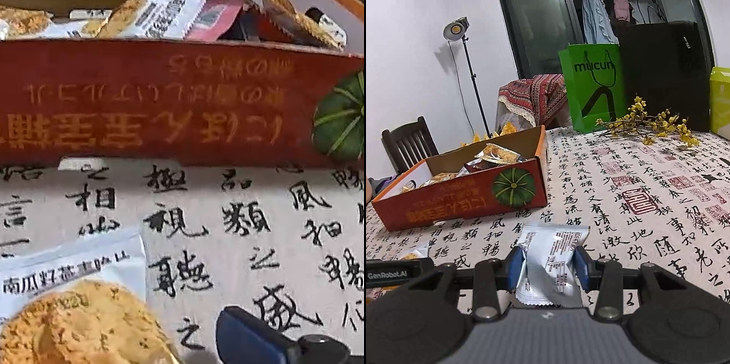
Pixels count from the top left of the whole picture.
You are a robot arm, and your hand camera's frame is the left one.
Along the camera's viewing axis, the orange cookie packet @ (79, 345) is 13.6 centimetres out.
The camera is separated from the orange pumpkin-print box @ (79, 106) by 21.0 centimetres.
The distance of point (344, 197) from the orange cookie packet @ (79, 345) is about 16.4 centimetres.
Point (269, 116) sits 23.1 centimetres from the camera.
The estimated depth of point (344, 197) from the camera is 24.5 centimetres.
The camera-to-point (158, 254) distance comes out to 19.6 centimetres.
